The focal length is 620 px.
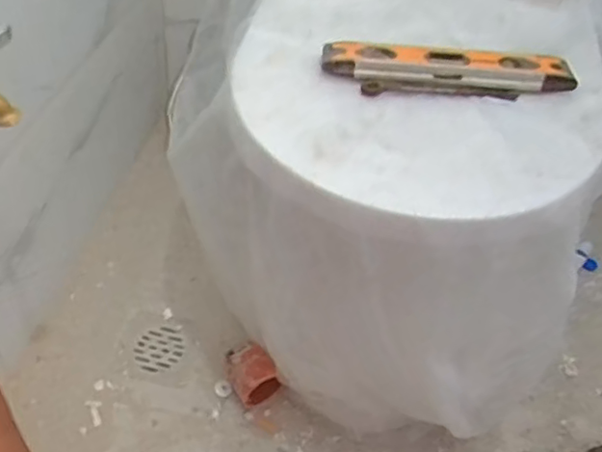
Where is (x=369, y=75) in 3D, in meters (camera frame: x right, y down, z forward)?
(0.060, -0.132, 0.548)

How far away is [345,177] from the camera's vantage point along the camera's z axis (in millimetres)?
469

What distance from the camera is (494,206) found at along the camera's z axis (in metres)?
0.459

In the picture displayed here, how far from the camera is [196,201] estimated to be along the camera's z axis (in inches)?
26.67

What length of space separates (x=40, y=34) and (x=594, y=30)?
58.4 cm

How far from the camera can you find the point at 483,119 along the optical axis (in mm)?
528

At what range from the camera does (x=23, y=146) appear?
27.82 inches

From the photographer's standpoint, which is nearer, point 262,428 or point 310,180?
point 310,180

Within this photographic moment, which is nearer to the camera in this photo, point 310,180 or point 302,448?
point 310,180

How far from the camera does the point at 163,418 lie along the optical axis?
761 mm

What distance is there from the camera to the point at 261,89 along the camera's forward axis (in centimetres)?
53.5

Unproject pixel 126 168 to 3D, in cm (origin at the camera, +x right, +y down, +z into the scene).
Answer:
(-28.7, -9.5, 102.6)

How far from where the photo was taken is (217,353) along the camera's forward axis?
2.745 ft

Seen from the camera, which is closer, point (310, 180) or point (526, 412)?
point (310, 180)

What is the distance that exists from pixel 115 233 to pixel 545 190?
26.52 inches

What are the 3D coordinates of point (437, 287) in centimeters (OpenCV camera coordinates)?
(10.9, 4.9, 49.4)

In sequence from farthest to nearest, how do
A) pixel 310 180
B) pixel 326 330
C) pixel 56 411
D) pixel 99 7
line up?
1. pixel 99 7
2. pixel 56 411
3. pixel 326 330
4. pixel 310 180

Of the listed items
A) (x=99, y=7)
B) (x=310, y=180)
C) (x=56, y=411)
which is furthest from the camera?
(x=99, y=7)

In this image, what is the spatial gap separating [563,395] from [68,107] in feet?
2.492

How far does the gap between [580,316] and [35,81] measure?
806 mm

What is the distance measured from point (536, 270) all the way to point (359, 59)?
0.236 meters

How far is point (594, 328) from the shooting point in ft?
3.069

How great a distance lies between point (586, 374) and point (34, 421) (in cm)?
73.2
